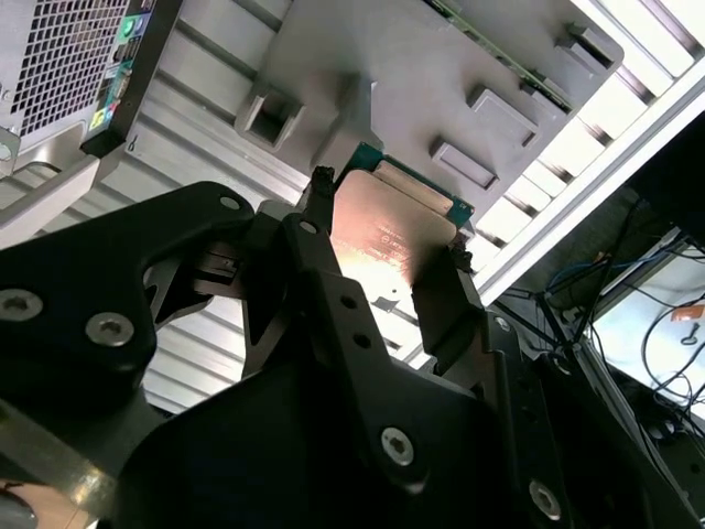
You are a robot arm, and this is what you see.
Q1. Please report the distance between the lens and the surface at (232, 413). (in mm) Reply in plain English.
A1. It's roughly 64 mm from the lens.

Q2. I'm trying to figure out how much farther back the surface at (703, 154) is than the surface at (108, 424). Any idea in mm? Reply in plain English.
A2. The surface at (703, 154) is 1024 mm farther back.

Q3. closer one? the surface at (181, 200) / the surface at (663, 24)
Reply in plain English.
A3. That would be the surface at (181, 200).

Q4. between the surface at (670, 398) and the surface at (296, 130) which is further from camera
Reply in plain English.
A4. That's the surface at (670, 398).

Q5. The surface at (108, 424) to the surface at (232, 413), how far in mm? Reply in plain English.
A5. Close to 17 mm.

